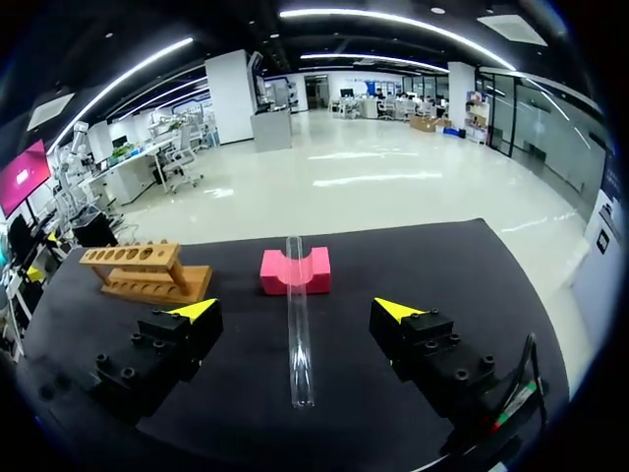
If you measured from the camera, would the pink block at (x=296, y=272) or the surface at (x=238, y=107) be closer?
the pink block at (x=296, y=272)

How far does the surface at (x=222, y=379) lie from the point of view of this shot?
15.6 centimeters

Does the surface at (x=471, y=267) appear deeper in the image than the surface at (x=197, y=193)? (yes/no)
no

Compare the depth of the surface at (x=367, y=186) and the surface at (x=378, y=220); which is closer to the camera?
the surface at (x=378, y=220)

What's the depth to the surface at (x=457, y=310)?
18.7 centimeters

